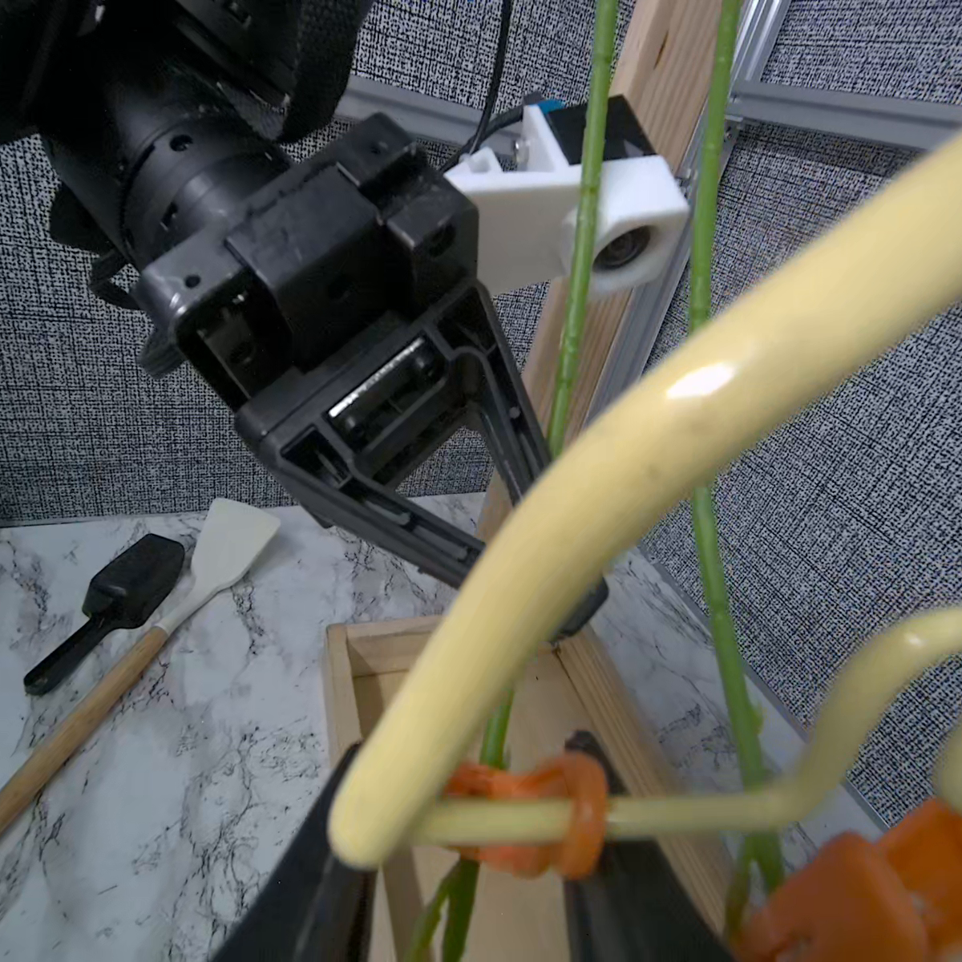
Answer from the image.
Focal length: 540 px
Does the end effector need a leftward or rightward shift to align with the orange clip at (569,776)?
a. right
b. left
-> a
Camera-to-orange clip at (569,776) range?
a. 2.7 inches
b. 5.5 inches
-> a
